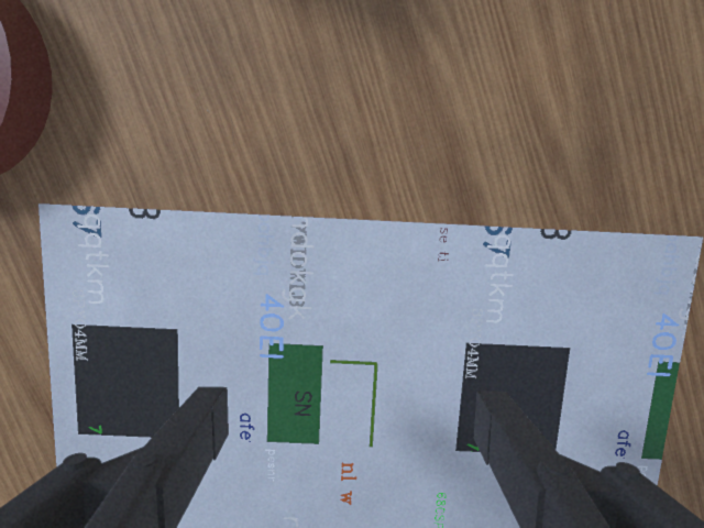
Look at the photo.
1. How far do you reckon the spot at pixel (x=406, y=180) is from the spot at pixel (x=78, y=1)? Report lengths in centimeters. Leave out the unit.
15.5
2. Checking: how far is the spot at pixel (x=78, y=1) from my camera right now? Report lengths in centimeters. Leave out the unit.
18.9
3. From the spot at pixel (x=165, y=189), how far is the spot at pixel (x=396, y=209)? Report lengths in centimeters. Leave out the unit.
10.2
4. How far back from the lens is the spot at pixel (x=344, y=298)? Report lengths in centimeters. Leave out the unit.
21.2
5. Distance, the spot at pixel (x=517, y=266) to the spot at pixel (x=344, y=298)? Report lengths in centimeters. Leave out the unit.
8.0
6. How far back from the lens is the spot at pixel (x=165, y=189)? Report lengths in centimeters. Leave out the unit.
20.3
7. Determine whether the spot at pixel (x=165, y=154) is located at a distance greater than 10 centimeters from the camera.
Yep
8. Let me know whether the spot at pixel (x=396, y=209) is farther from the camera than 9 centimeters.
Yep
